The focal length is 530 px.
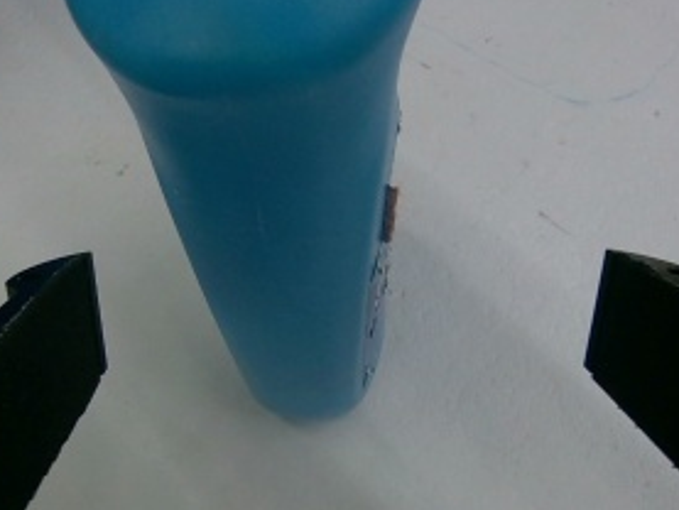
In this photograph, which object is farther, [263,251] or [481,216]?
[481,216]

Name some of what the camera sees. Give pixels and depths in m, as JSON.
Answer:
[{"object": "bottle", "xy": [283, 180], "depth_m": 0.078}]

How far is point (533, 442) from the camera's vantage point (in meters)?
0.186

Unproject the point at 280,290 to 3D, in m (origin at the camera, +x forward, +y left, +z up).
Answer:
(0.105, 0.012, -0.007)

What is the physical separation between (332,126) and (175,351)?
15.2 centimetres

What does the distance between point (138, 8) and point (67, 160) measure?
220mm

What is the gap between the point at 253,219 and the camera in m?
0.085

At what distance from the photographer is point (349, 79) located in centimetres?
6.6

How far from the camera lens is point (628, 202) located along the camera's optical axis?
0.236 metres

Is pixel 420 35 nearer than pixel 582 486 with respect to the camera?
No

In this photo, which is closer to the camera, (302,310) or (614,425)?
(302,310)

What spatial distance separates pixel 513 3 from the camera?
12.01 inches

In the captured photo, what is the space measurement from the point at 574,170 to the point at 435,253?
0.254 feet

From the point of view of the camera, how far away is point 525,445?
0.185 m

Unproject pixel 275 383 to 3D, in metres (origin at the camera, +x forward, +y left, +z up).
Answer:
(0.151, 0.018, -0.036)

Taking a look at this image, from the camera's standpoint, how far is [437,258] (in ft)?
0.726

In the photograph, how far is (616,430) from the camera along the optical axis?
0.188 meters

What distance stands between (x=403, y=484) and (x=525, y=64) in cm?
21.3
